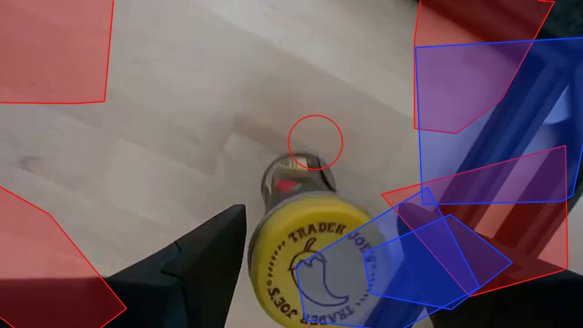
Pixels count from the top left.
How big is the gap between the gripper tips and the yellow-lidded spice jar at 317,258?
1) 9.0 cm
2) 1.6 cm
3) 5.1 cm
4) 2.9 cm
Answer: 2)
